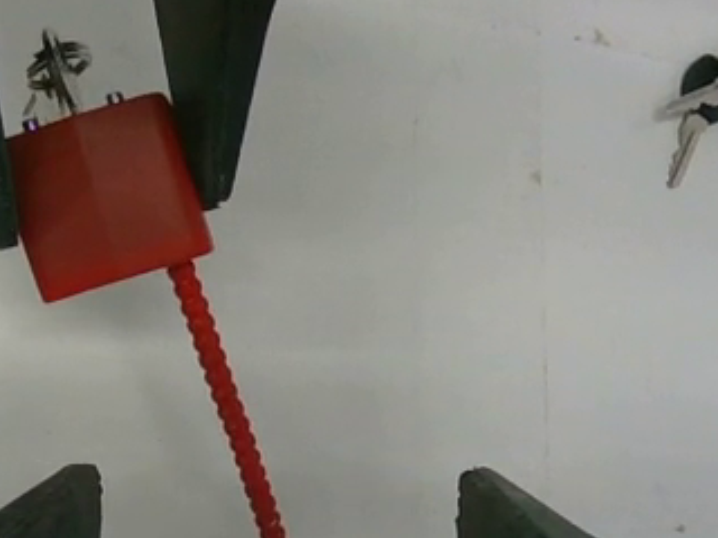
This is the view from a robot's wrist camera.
Is the gripper more to the left than the silver key seen at (692, 126) is? Yes.
How much approach distance remains between the fingertips and the silver key seen at (692, 126)? 7.6in or so.
